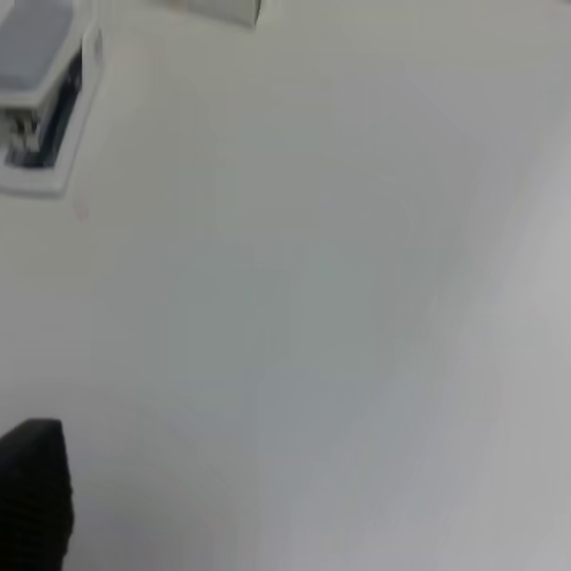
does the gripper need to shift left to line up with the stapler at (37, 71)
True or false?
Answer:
True
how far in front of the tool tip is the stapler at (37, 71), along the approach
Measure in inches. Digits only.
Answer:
12.6
